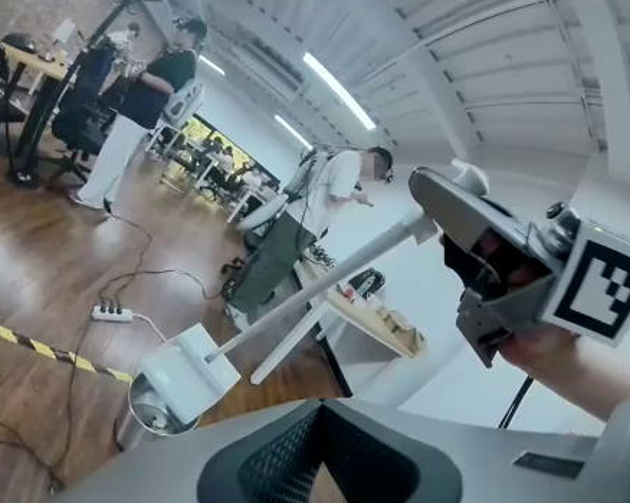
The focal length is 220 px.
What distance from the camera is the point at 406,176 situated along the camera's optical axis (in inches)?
124.99

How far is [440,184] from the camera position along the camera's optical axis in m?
0.154

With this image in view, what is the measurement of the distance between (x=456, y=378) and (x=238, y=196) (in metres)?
4.916

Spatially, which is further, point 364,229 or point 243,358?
point 364,229

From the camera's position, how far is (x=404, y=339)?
56.66 inches

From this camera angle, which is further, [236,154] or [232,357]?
[236,154]

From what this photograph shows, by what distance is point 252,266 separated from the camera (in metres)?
1.601

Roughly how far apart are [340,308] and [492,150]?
2.573 metres

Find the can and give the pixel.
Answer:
(145, 421)

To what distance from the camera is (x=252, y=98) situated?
4.656 meters

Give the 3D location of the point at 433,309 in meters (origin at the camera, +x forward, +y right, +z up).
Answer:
(1.611, 0.987, -0.465)

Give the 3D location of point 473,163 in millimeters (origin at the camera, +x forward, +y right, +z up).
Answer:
(2128, 1808, 1081)

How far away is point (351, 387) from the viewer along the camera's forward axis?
1698 millimetres

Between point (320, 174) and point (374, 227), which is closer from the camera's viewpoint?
point (320, 174)

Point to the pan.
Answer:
[187,372]

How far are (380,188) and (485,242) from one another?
145.22 inches

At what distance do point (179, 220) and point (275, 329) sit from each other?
5.776 feet

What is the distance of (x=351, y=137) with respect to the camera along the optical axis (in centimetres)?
474.7

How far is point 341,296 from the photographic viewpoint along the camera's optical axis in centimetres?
126.7
